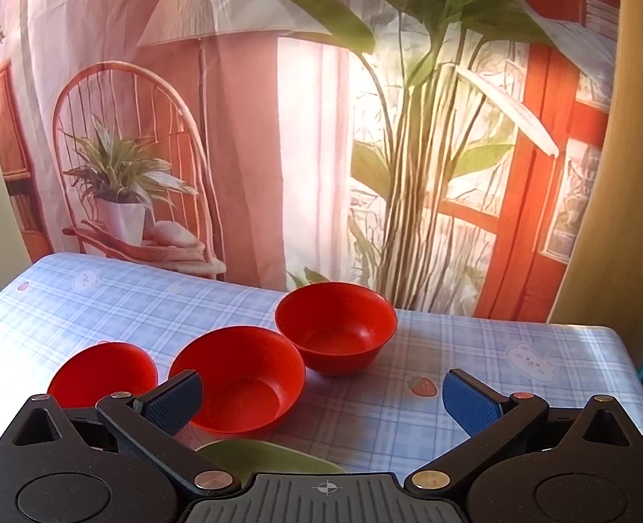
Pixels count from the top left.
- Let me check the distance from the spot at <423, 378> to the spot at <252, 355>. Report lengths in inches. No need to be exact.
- It's about 7 in.
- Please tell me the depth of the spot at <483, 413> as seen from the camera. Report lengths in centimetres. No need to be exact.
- 10 cm.
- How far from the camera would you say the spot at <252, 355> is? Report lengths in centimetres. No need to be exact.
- I'd say 34 cm.
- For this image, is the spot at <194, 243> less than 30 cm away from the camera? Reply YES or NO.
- NO.
